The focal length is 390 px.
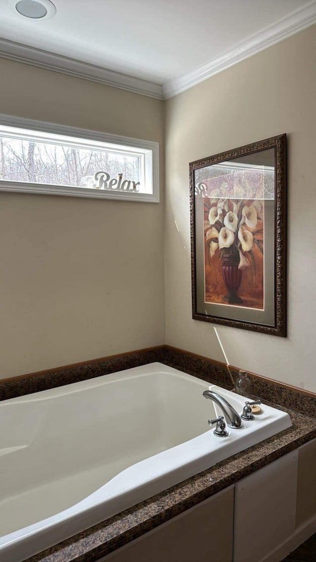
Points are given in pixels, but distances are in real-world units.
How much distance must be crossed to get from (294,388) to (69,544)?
1350 millimetres

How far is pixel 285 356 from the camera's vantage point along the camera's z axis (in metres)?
2.11

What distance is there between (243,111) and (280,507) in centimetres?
206

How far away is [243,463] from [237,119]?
6.02 feet

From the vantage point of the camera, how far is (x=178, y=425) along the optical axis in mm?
2426

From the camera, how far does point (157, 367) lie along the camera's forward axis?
2686 mm

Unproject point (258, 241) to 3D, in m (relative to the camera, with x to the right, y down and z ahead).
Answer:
(0.57, -0.22, 2.19)

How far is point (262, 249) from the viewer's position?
2.17 metres

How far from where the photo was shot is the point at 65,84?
238 centimetres

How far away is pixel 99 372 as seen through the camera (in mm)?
2604

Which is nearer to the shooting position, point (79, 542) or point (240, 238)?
point (79, 542)

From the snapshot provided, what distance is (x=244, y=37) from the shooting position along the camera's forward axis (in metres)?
2.13

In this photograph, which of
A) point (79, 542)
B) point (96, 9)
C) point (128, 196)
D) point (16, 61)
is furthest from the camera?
point (128, 196)

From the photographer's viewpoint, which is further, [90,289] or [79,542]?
[90,289]

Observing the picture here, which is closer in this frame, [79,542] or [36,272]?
[79,542]

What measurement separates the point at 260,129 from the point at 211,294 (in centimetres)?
103

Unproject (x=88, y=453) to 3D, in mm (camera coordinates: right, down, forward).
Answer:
(-400, 985, 2227)

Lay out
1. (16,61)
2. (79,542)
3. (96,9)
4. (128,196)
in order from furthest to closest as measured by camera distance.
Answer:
(128,196) > (16,61) > (96,9) > (79,542)

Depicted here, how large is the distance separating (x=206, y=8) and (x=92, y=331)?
6.24ft

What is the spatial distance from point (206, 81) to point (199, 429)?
215 cm

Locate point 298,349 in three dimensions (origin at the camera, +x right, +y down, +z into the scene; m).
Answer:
(0.74, 0.36, 2.04)

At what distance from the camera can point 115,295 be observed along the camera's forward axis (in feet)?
8.79

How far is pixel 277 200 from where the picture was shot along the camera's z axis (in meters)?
2.06
